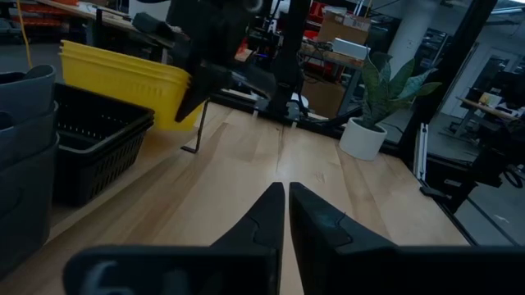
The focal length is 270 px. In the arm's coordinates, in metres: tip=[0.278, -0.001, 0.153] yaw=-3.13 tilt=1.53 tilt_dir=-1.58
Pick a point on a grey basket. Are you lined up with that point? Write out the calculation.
Grey basket: pixel (26, 88)
Going straight down, the gripper lands: below the picture
Offset right in the picture ~ -0.144 m
Offset up in the picture ~ 0.052 m
Picture right, in the arm's axes = (cos(yaw), sin(yaw)) = (cos(-3.13), sin(-3.13)) = (-1.000, -0.012)
Picture up, in the arm's axes = (-sin(yaw), cos(yaw)) = (0.012, -1.000)
Move = offset right * picture right + offset up * picture up = -0.144 * (-1.000, -0.012) + 0.052 * (0.012, -1.000) = (0.145, -0.050) m
Target = tip + move = (0.278, -0.001) + (0.145, -0.050) = (0.423, -0.051) m
Distance to move = sqrt(0.145**2 + (-0.050)**2) = 0.153 m
Lined up (within 0.02 m)? 0.153 >= 0.02, so no
